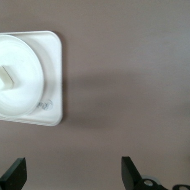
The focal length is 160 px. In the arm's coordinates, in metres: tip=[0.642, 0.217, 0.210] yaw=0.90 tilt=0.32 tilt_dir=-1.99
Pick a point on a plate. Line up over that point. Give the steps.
Plate: pixel (25, 96)
Spot straight below the gripper: (107, 110)
Error right in the picture ≈ -0.203 m
Error up in the picture ≈ 0.025 m
Picture right, in the arm's axes = (cos(yaw), sin(yaw)) = (cos(0.90), sin(0.90)) = (0.622, 0.783)
Picture up, in the arm's axes = (-sin(yaw), cos(yaw)) = (-0.783, 0.622)
Move = error right × picture right + error up × picture up = -0.203 × (0.622, 0.783) + 0.025 × (-0.783, 0.622) = (-0.146, -0.143) m
New position = tip + move = (0.642, 0.217) + (-0.146, -0.143) = (0.496, 0.074) m
Distance to move = √((-0.146)² + (-0.143)²) = 0.204 m
Already lined up (within 0.02 m)? 0.204 ≥ 0.02, so no
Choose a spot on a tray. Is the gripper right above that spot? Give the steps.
Tray: pixel (54, 62)
Spot straight below the gripper: (107, 110)
Error right in the picture ≈ -0.120 m
Error up in the picture ≈ 0.104 m
Picture right, in the arm's axes = (cos(yaw), sin(yaw)) = (cos(0.90), sin(0.90)) = (0.622, 0.783)
Picture up, in the arm's axes = (-sin(yaw), cos(yaw)) = (-0.783, 0.622)
Move = error right × picture right + error up × picture up = -0.120 × (0.622, 0.783) + 0.104 × (-0.783, 0.622) = (-0.156, -0.029) m
New position = tip + move = (0.642, 0.217) + (-0.156, -0.029) = (0.486, 0.188) m
Distance to move = √((-0.156)² + (-0.029)²) = 0.159 m
Lined up (within 0.02 m)? 0.159 ≥ 0.02, so no
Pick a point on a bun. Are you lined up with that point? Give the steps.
Bun: pixel (3, 77)
Spot straight below the gripper: (107, 110)
Error right in the picture ≈ -0.261 m
Error up in the picture ≈ 0.073 m
Picture right, in the arm's axes = (cos(yaw), sin(yaw)) = (cos(0.90), sin(0.90)) = (0.622, 0.783)
Picture up, in the arm's axes = (-sin(yaw), cos(yaw)) = (-0.783, 0.622)
Move = error right × picture right + error up × picture up = -0.261 × (0.622, 0.783) + 0.073 × (-0.783, 0.622) = (-0.220, -0.159) m
New position = tip + move = (0.642, 0.217) + (-0.220, -0.159) = (0.422, 0.058) m
Distance to move = √((-0.220)² + (-0.159)²) = 0.271 m
Lined up (within 0.02 m)? 0.271 ≥ 0.02, so no
